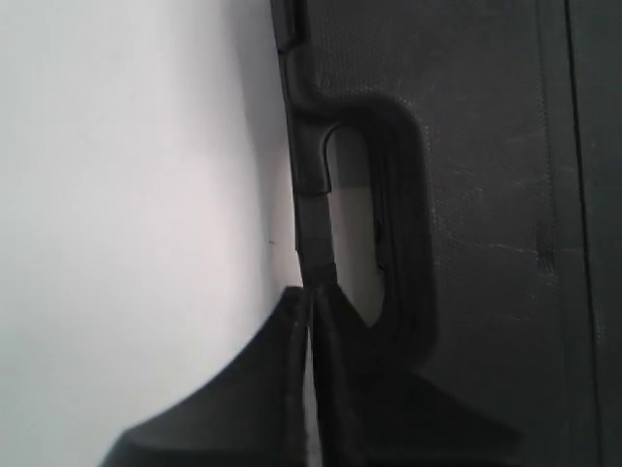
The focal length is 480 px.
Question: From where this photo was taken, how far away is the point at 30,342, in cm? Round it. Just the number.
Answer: 23

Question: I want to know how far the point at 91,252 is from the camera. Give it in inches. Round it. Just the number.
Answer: 9

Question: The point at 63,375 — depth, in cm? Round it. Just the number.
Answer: 23

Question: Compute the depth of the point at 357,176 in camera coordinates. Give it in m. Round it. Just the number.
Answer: 0.24

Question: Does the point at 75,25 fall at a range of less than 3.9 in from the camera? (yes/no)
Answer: No.

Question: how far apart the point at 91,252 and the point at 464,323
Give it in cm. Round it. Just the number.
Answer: 17

